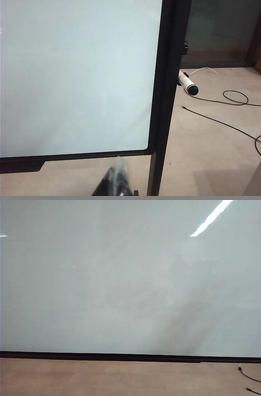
The pen @ (188, 84): nearer than 4 inches to the end effector's fingertips? no
How far are the pincers' tips from the whiteboard @ (78, 78), in inches? approx. 8.9 inches
